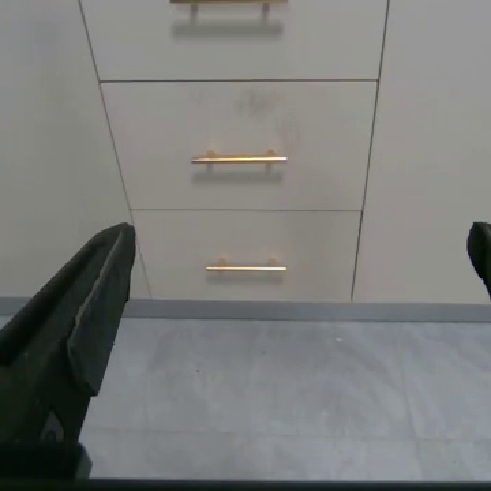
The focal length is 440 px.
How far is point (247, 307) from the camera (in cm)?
99.5
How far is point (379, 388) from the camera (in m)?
0.857
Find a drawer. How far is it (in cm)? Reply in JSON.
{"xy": [160, 40], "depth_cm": 61.0}
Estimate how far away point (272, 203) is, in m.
0.789
